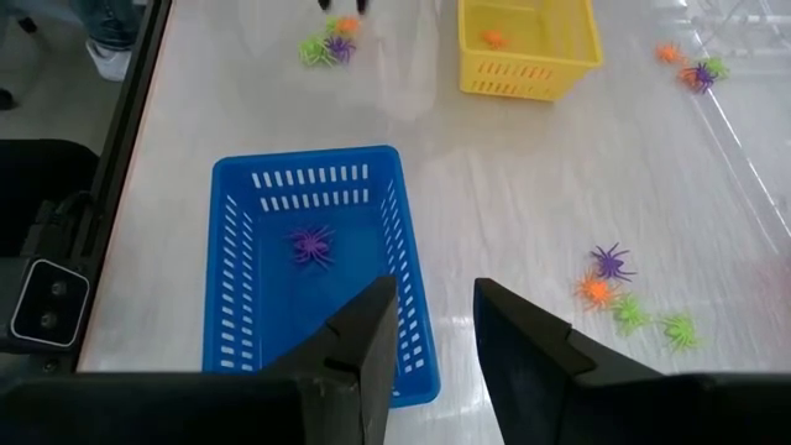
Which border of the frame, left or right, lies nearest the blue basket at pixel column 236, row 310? left
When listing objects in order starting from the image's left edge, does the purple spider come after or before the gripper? before
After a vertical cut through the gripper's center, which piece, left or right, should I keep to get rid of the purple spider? right
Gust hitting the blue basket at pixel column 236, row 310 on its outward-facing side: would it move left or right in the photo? right
